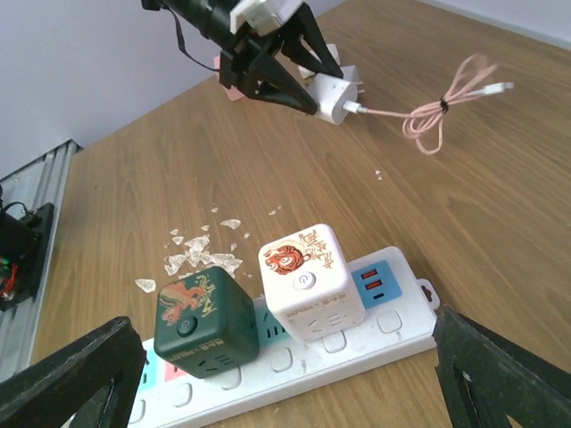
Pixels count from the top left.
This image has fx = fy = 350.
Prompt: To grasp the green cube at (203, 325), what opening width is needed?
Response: Roughly 7.7 centimeters.

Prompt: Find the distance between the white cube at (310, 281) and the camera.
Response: Roughly 21.8 centimeters.

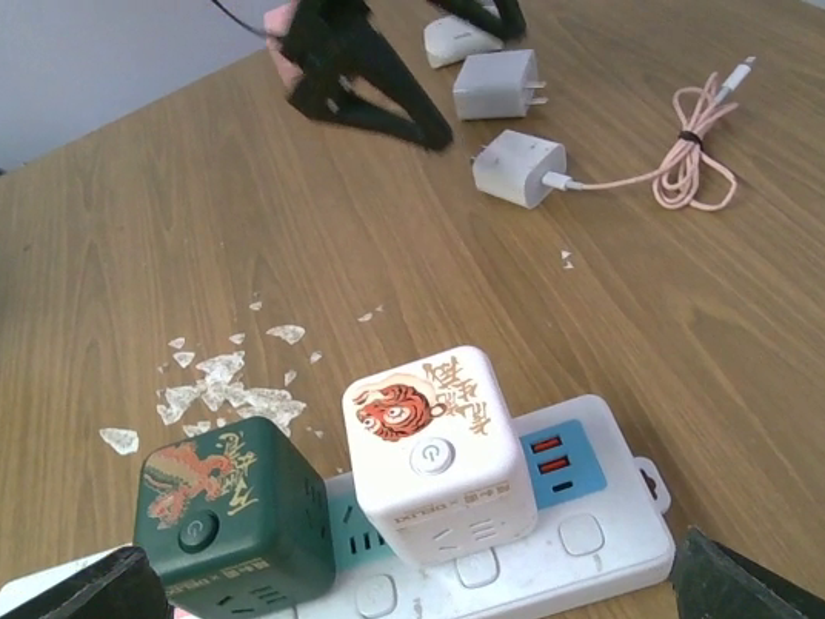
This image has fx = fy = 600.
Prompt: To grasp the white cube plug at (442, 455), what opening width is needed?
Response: Roughly 5.5 centimeters.

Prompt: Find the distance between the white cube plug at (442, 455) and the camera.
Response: Roughly 19.5 centimeters.

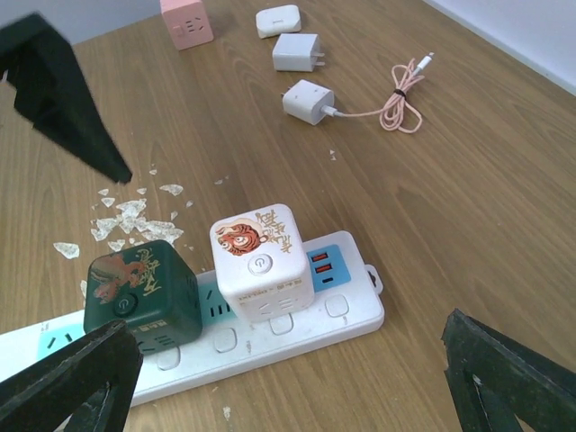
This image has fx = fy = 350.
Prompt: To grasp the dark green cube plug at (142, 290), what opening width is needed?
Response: Roughly 7.6 centimeters.

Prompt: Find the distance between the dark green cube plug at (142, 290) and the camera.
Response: Roughly 21.4 centimeters.

